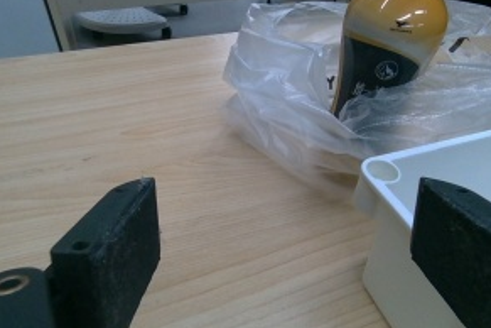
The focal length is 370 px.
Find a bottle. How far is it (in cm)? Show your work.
Pixel: (397, 10)
Edges: (340, 40), (434, 53)
Size in the image = √((434 − 340)² + (53 − 40)²) = 95 px
Real size ≈ 5.5 cm
Depth = focal length × real size / size in the image = 370 × 5.5 / 95 = 21.4 cm
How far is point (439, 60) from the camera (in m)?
0.365
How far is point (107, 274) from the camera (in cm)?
6.9
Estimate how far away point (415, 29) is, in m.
0.199
